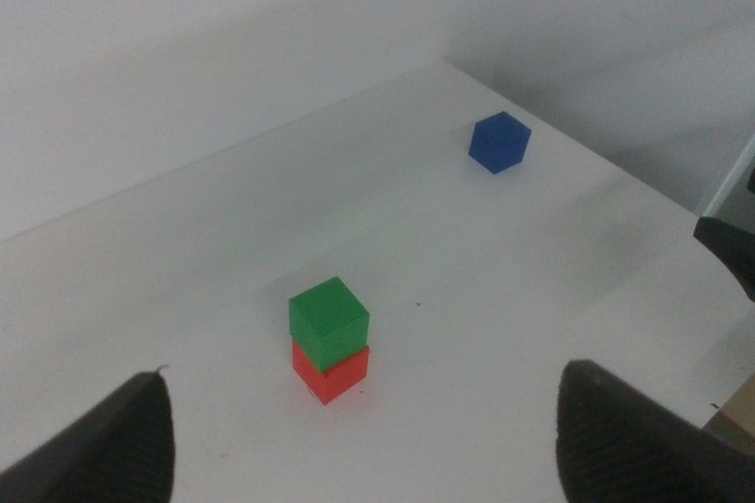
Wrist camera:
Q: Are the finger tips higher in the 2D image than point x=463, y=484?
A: Yes.
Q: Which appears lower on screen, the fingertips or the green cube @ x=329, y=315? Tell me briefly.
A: The fingertips are lower in the image.
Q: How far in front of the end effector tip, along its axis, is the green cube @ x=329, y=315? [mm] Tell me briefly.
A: The green cube @ x=329, y=315 is 366 millimetres ahead.
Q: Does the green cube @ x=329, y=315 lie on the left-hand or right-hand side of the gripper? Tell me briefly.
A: From what I can see, left.
